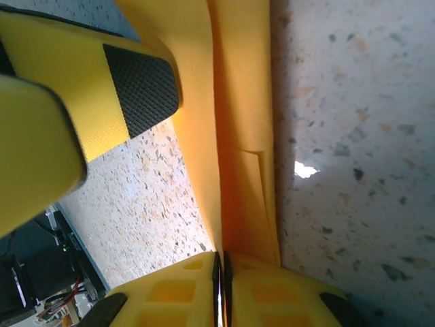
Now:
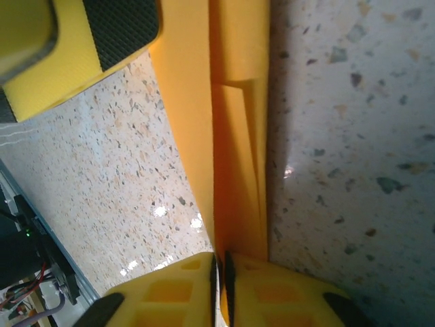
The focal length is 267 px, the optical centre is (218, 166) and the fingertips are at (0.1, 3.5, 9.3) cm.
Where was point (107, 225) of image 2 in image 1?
[135, 254]
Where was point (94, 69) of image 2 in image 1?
[123, 137]
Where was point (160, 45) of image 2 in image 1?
[180, 113]
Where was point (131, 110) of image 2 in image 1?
[157, 159]
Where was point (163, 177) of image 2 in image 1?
[185, 222]
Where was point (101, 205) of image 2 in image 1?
[130, 235]
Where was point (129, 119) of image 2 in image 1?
[155, 167]
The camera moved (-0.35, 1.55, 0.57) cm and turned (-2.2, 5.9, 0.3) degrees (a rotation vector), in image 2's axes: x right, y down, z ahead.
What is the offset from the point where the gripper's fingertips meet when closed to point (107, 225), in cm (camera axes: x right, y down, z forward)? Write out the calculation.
Match in image 1: (135, 254)
Lens distortion: small
Corrected for the turn = (135, 254) rotated by (2.2, -5.9, -0.3) degrees = (105, 246)
Disparity in y = 246 − 225 = 21 px
Pixels from centre = 246 − 166 = 80 px
Depth = (focal length × move down − pixels from centre × move ahead) / disparity = (267 × 1.55 − 80 × 0.57) / 21 = (413.85 − 45.6) / 21 = 368.25 / 21 = 17.5 cm
Right of the camera = (x − centre x) × depth / focal length = (107 − 218) × 17.5 / 267 = -7.3 cm
Down from the camera = (y − centre y) × depth / focal length = (225 − 166) × 17.5 / 267 = 3.9 cm
From the fingertips = (right, down, depth) − fingertips = (-7.3, 3.9, 17.5) − (0.1, 3.5, 9.3) = (-7.4, 0.4, 8.2) cm
Between the fingers? no
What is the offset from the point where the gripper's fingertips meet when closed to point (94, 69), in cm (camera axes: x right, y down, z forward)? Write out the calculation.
Match in image 1: (123, 137)
Lens distortion: small
Corrected for the turn = (123, 137) rotated by (2.2, -5.9, -0.3) degrees = (90, 126)
Disparity in y = 126 − 69 = 57 px
Pixels from centre = 126 − 166 = -40 px
Depth = (focal length × move down − pixels from centre × move ahead) / disparity = (267 × 1.55 − (-40) × 0.57) / 57 = (413.85 − (-22.8)) / 57 = 436.65 / 57 = 7.7 cm
Right of the camera = (x − centre x) × depth / focal length = (94 − 218) × 7.7 / 267 = -3.6 cm
Down from the camera = (y − centre y) × depth / focal length = (69 − 166) × 7.7 / 267 = -2.8 cm
From the fingertips = (right, down, depth) − fingertips = (-3.6, -2.8, 7.7) − (0.1, 3.5, 9.3) = (-3.7, -6.3, -1.6) cm
Between the fingers? no
